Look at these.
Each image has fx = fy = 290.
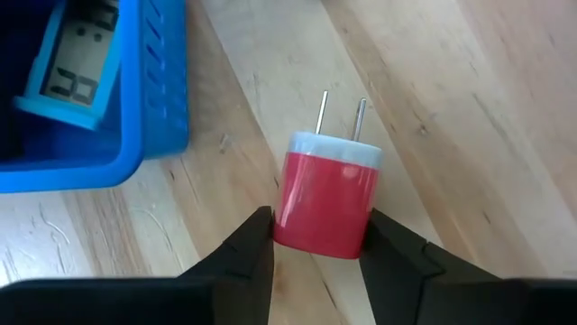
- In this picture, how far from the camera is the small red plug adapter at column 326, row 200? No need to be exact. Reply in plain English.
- About 8cm from the camera.
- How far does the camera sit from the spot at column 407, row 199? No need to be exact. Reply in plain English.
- Roughly 11cm from the viewpoint.
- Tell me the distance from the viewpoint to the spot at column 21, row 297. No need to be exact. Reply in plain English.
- Somewhere near 3cm.
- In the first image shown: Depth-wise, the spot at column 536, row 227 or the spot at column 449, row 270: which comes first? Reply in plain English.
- That would be the spot at column 449, row 270.
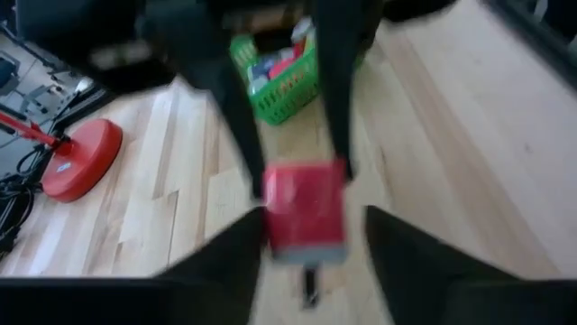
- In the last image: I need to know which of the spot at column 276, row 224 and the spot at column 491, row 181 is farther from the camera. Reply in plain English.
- The spot at column 491, row 181 is deeper.
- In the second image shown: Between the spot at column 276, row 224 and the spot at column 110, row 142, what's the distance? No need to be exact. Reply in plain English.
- Approximately 45cm.
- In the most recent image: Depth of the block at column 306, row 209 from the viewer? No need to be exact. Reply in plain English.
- The block at column 306, row 209 sits about 9cm away.
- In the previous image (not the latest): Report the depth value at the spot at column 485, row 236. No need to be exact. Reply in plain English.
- 11cm or so.
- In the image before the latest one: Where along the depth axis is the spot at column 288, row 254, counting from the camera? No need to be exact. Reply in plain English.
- I'd estimate 11cm.
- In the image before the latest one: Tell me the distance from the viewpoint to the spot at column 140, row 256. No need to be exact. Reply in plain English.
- I'd say 12cm.
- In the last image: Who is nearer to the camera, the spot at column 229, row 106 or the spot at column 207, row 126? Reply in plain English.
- That would be the spot at column 229, row 106.
